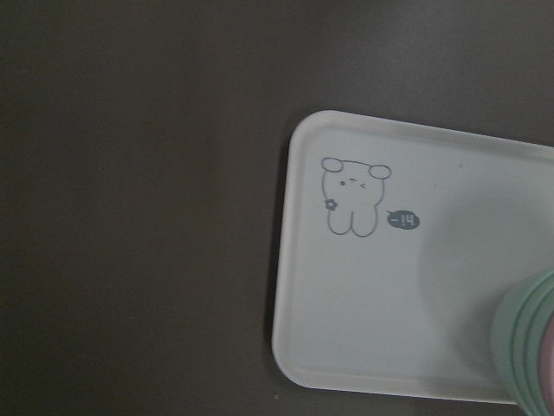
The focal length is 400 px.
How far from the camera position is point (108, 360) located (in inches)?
12.18

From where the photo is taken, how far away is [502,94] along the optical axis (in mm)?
358

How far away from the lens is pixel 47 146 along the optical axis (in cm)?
31.3

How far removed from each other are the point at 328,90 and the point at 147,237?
19.2cm

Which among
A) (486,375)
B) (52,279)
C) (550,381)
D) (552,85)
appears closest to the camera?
(550,381)

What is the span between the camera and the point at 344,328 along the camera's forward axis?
33.0cm

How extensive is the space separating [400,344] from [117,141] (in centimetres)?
28.3

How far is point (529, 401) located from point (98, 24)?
1.372 ft

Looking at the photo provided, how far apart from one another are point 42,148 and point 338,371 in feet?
0.960

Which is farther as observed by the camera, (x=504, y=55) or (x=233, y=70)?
(x=504, y=55)

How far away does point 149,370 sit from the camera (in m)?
0.312

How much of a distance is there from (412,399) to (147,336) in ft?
0.728

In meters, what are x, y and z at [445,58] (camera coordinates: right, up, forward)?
(0.148, 0.134, 0.354)

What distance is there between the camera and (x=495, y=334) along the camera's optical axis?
0.309m

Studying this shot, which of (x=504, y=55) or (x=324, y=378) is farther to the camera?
(x=504, y=55)

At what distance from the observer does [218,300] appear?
0.321 metres

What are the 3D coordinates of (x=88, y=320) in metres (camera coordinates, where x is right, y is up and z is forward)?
(-0.145, -0.084, 0.309)

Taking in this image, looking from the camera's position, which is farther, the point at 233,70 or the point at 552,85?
the point at 552,85

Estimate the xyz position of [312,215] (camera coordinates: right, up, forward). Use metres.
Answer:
(0.029, -0.004, 0.332)

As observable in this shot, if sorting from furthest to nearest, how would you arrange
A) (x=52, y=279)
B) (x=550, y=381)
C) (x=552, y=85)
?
(x=552, y=85), (x=52, y=279), (x=550, y=381)

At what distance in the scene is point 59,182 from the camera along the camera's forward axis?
31.3 centimetres

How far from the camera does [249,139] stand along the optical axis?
1.085 ft

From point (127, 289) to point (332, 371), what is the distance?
17.6cm
